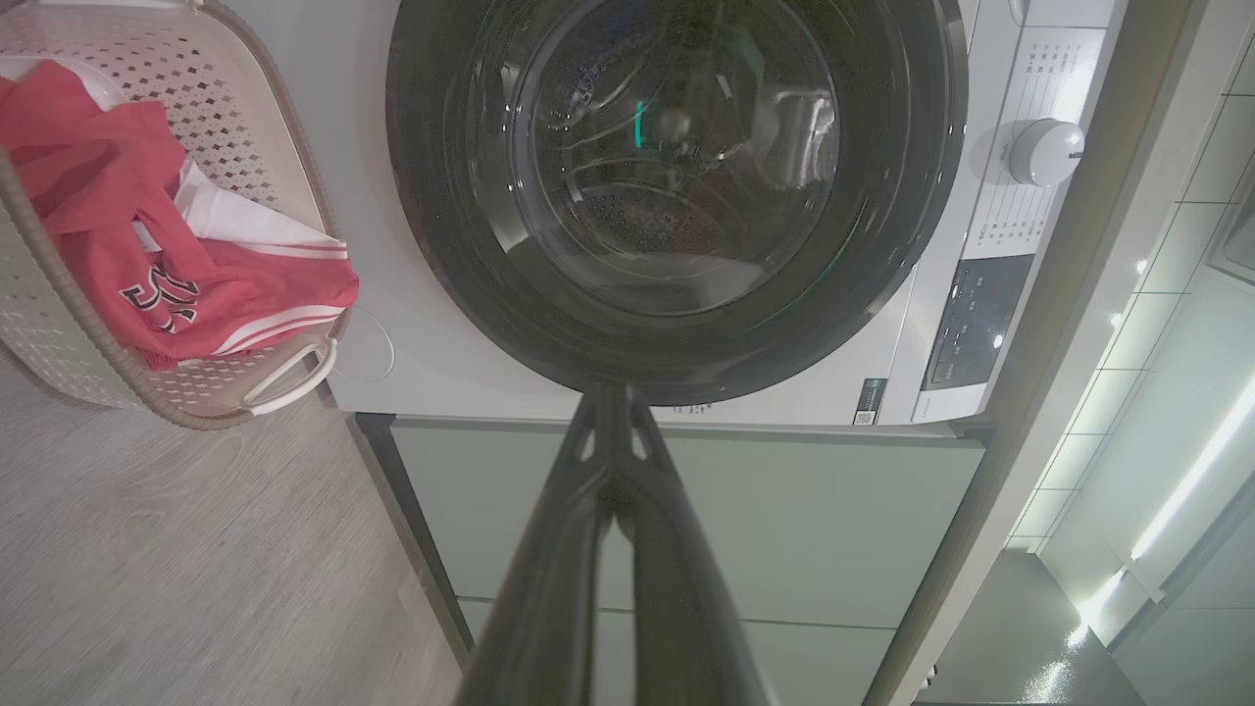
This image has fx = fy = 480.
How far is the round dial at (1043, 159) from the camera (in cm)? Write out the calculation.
Real size: about 5.7 cm
Edges: (1038, 186), (1052, 118)
Size in pixels = sqrt((1052 - 1038)^2 + (186 - 118)^2) = 69 px
Depth = focal length * real size / size in pixels = 480 * 5.7 / 69 = 39.7 cm
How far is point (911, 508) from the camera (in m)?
0.669
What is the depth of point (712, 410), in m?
0.600
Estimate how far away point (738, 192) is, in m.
0.487
